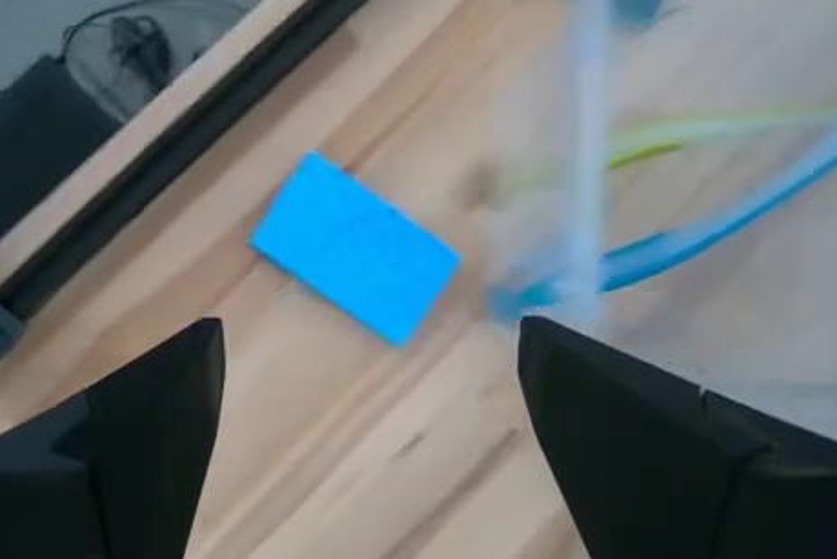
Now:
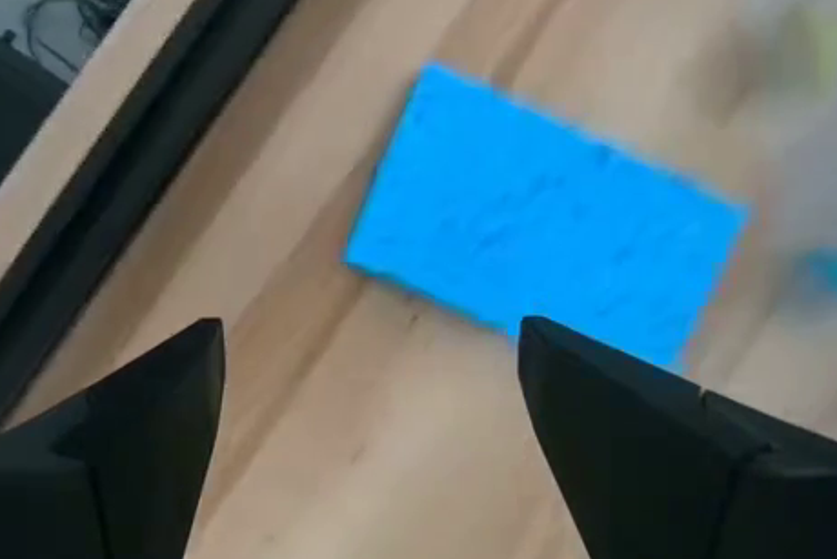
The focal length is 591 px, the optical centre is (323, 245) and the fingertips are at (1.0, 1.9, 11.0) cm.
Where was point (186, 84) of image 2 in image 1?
[186, 138]
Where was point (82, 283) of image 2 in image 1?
[99, 240]
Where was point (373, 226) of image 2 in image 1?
[267, 230]
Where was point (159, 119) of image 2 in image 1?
[164, 156]
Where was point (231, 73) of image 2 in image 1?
[211, 137]
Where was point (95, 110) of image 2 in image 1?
[132, 145]
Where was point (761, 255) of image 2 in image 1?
[472, 285]
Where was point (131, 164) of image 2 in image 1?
[148, 177]
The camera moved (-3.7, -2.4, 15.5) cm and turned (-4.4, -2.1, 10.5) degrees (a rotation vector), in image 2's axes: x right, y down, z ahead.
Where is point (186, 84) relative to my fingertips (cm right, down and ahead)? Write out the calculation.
Match in image 1: (186, 138)
Lens distortion: small
Corrected for the turn = (186, 138) rotated by (4.4, 2.1, -10.5) degrees = (185, 117)
Parallax in y = 117 - 84 = 33 px
Pixels from centre = 117 - 245 = -128 px
Depth = (focal length · move down - pixels from centre · move ahead) / parallax = (591 · (-2.4) - (-128) · 15.5) / 33 = (-1418.4 - (-1984)) / 33 = 565.6 / 33 = 17.1 cm
Right of the camera = (x - centre x) · depth / focal length = (186 - 323) · 17.1 / 591 = -4.0 cm
Down from the camera = (y - centre y) · depth / focal length = (84 - 245) · 17.1 / 591 = -4.7 cm
Offset = (right, down, depth) - fingertips = (-4.0, -4.7, 17.1) - (1.0, 1.9, 11.0) = (-5.0, -6.6, 6.1) cm
Would the fingertips close on that exact spot? no
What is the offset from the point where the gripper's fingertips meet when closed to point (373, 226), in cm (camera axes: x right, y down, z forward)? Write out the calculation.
Match in image 1: (267, 230)
Lens distortion: small
Corrected for the turn = (267, 230) rotated by (4.4, 2.1, -10.5) degrees = (283, 193)
Parallax in x = 283 - 373 = -90 px
Pixels from centre = 283 - 323 = -40 px
Depth = (focal length · move right - pixels from centre · move ahead) / parallax = (591 · (-3.7) - (-40) · 15.5) / (-90) = (-2186.7 - (-620)) / (-90) = -1566.7 / (-90) = 17.4 cm
Right of the camera = (x - centre x) · depth / focal length = (373 - 323) · 17.4 / 591 = 1.5 cm
Down from the camera = (y - centre y) · depth / focal length = (226 - 245) · 17.4 / 591 = -0.6 cm
Offset = (right, down, depth) - fingertips = (1.5, -0.6, 17.4) - (1.0, 1.9, 11.0) = (0.5, -2.5, 6.4) cm
Would the fingertips close on that exact spot? no
